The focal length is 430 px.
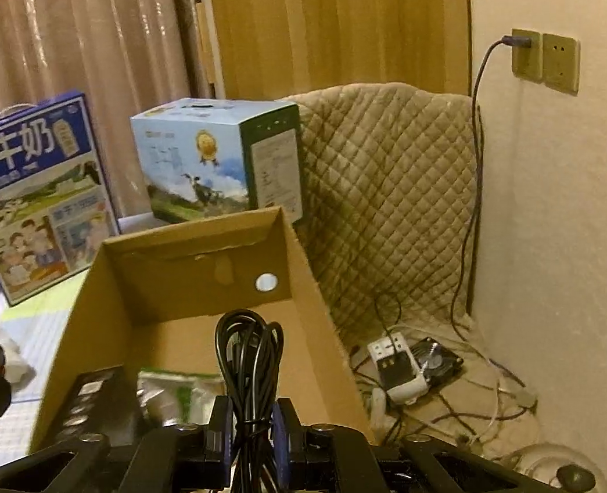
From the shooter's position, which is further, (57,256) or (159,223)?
(159,223)

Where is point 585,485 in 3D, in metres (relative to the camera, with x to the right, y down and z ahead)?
(0.343, 0.258, 0.374)

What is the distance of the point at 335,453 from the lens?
0.081 m

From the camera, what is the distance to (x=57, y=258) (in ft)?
1.971

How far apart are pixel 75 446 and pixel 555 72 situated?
74.5 centimetres

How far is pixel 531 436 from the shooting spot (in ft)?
2.191

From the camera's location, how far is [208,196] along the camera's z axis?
646 mm

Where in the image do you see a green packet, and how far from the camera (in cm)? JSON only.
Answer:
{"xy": [178, 391], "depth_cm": 36.8}

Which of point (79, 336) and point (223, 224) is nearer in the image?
point (79, 336)

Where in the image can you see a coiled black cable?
(250, 367)

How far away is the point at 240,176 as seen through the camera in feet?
1.910

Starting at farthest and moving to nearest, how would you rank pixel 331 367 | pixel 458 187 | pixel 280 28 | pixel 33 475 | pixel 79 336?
pixel 458 187, pixel 280 28, pixel 79 336, pixel 331 367, pixel 33 475

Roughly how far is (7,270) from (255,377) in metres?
0.588

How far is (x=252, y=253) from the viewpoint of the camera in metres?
0.493

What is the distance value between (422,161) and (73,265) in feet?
2.137

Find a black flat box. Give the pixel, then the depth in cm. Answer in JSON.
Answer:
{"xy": [90, 402], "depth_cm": 26.8}

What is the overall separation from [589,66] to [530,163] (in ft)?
0.768

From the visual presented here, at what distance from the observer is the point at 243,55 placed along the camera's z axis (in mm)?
710

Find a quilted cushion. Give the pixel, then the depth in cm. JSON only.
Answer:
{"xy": [392, 192], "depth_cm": 82.7}

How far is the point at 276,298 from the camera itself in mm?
531

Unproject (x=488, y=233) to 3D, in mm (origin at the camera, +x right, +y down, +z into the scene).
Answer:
(394, -37, 870)
